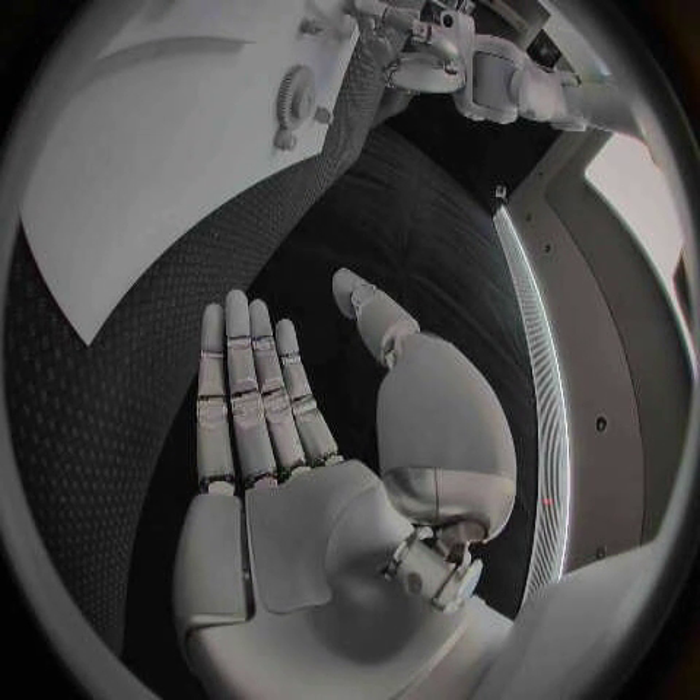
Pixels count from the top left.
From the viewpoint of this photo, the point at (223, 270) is 203 mm away.
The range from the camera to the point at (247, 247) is 234 mm.
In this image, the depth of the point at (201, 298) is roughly 179 mm.
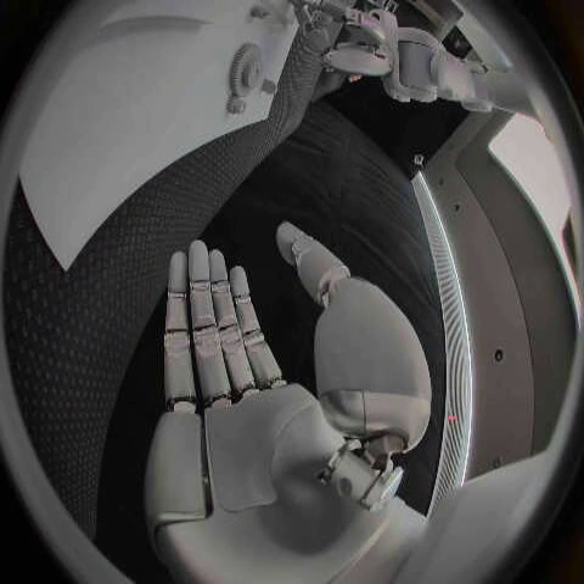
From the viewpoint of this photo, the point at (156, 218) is 144 mm away.
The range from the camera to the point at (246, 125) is 231 mm.
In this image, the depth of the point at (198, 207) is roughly 231 mm.
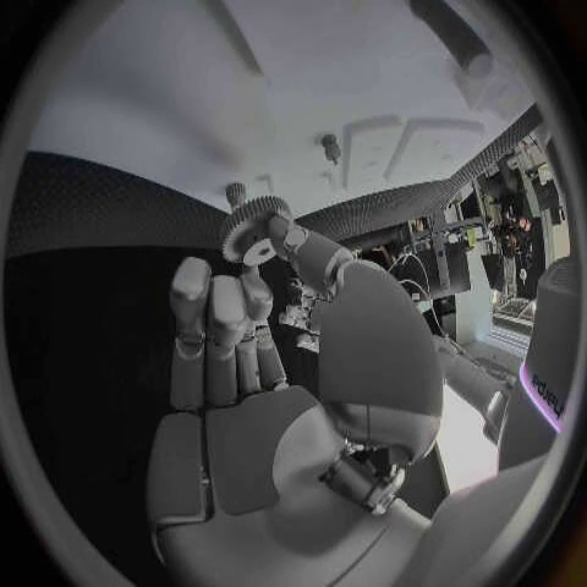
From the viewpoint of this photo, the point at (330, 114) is 95 mm away.
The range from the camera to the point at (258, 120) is 91 mm.
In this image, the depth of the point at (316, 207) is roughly 273 mm.
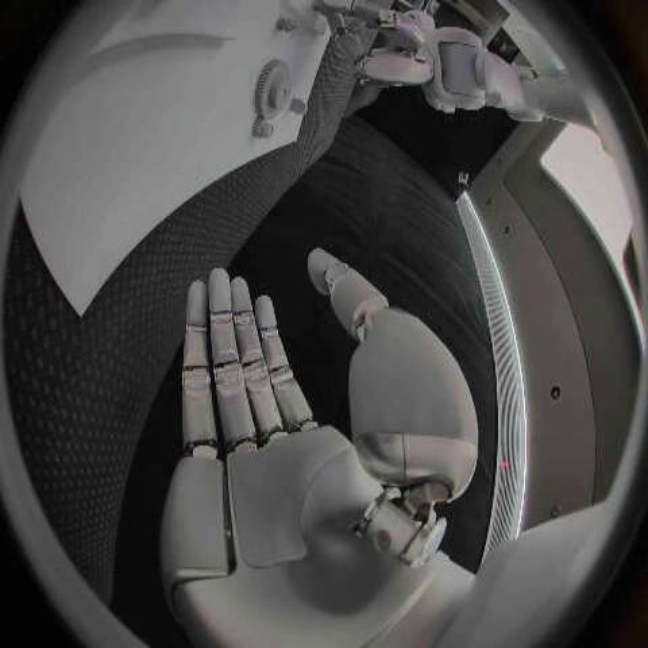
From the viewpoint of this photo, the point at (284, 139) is 247 mm away.
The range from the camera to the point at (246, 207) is 261 mm.
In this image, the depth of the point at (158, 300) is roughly 145 mm.
